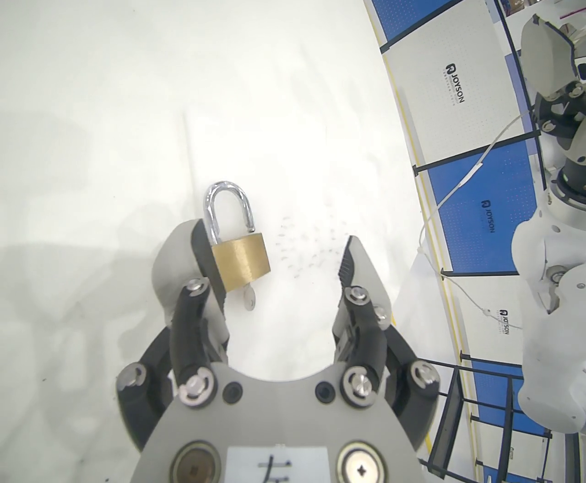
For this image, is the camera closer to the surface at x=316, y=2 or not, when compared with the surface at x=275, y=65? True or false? false
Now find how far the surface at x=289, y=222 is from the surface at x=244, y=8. 21.4 centimetres
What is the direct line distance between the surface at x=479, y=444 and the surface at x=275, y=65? 781.4 centimetres
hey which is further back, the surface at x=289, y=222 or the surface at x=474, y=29 the surface at x=474, y=29
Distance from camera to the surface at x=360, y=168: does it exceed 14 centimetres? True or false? true
